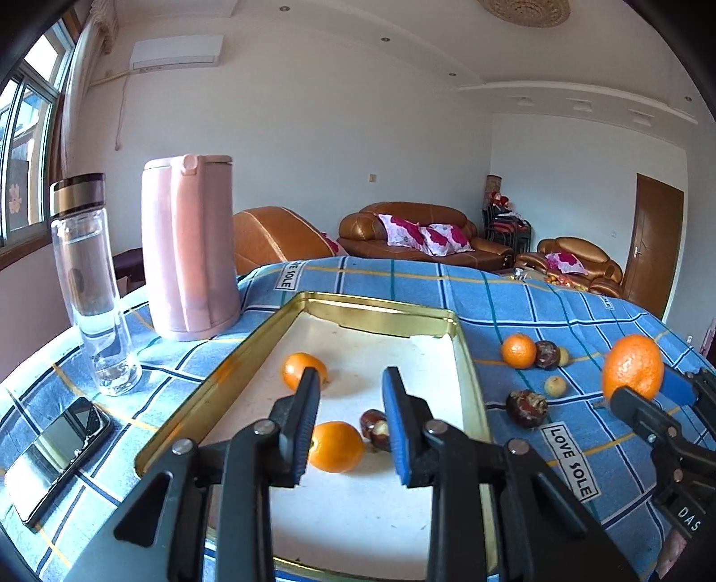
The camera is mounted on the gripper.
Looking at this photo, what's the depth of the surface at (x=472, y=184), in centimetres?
approx. 366.4 cm
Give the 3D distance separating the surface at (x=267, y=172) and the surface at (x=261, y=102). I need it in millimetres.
approx. 688 mm
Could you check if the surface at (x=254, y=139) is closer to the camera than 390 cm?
yes
